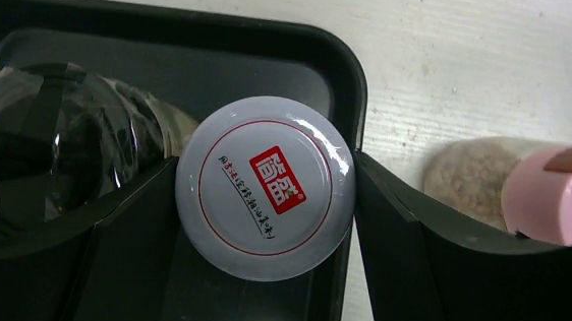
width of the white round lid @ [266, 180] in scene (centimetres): 6
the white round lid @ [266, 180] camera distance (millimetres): 128
